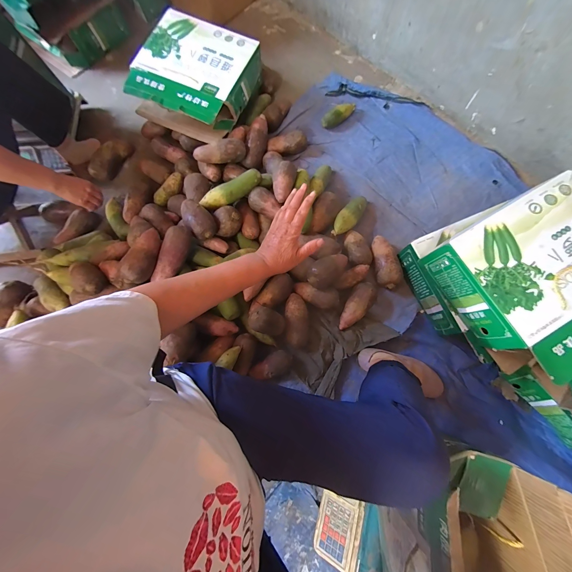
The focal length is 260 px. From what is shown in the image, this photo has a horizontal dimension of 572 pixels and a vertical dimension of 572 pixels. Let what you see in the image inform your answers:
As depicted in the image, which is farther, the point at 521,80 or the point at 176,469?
the point at 521,80

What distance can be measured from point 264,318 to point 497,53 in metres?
1.000

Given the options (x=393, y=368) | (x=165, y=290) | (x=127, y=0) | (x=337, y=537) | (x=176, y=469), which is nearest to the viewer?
(x=176, y=469)

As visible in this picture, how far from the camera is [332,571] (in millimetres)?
629

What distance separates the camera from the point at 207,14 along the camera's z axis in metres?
1.071

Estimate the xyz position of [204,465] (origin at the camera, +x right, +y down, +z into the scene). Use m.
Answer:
(-0.070, 0.156, 0.225)

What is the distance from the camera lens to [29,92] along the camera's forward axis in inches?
29.75

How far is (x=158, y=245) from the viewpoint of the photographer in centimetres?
68.0

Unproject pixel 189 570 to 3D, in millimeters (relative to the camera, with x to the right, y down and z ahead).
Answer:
(-72, 212, 193)

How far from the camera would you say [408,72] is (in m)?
0.943

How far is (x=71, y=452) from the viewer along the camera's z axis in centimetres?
13.6

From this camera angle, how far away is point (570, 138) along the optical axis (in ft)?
2.421

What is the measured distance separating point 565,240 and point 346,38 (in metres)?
1.074

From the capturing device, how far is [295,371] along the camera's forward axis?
0.761m

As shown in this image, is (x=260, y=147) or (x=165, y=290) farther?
(x=260, y=147)

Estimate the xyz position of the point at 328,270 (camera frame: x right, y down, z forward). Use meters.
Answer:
(0.116, -0.042, 0.714)

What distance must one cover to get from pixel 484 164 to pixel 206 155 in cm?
91.8

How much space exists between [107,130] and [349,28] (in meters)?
1.044

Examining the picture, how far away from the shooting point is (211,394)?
401mm

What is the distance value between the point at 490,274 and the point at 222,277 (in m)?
0.543

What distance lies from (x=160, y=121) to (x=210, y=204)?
0.394m

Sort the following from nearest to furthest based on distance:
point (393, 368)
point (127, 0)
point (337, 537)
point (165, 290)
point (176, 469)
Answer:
point (176, 469) < point (165, 290) < point (393, 368) < point (337, 537) < point (127, 0)
